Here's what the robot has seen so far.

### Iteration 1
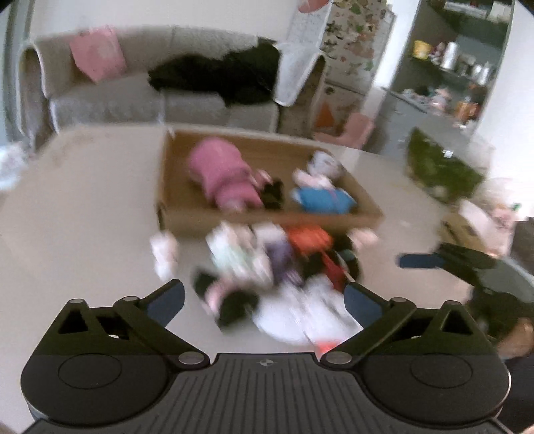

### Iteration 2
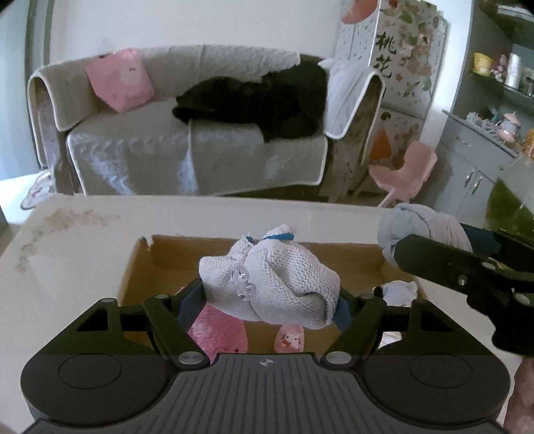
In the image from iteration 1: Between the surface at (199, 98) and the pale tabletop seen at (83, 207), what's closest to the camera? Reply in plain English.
The pale tabletop seen at (83, 207), by the look of it.

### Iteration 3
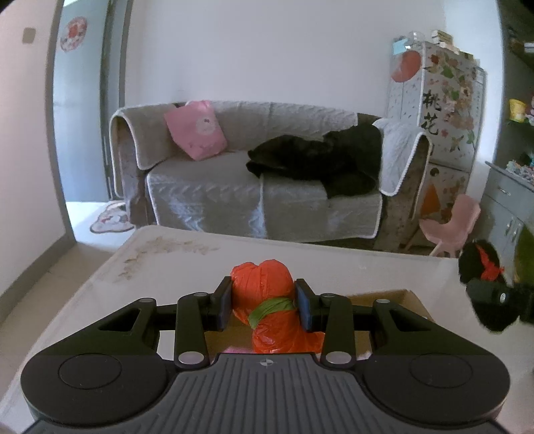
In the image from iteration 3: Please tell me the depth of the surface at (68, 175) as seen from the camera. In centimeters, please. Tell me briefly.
Roughly 170.8 cm.
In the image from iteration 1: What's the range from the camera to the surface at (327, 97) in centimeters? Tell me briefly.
144.1 cm or so.
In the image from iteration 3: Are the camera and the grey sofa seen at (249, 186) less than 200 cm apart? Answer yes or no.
yes
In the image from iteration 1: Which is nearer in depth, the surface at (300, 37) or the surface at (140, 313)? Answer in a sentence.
The surface at (140, 313) is closer to the camera.
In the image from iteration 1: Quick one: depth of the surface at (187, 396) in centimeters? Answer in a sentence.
I'd estimate 4.2 cm.
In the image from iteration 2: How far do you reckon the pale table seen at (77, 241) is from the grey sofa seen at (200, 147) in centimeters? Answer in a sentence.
It comes to 72.5 cm.
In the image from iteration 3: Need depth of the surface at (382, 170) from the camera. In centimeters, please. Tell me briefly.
109.8 cm from the camera.
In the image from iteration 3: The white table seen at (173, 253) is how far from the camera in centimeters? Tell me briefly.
Looks like 49.6 cm.
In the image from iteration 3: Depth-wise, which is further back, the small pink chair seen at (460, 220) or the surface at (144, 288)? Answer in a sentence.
The small pink chair seen at (460, 220) is the more distant one.
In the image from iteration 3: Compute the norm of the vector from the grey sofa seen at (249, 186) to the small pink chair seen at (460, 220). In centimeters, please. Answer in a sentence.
I'd say 121.2 cm.
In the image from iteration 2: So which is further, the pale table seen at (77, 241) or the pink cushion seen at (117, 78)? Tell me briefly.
The pink cushion, I'd say.
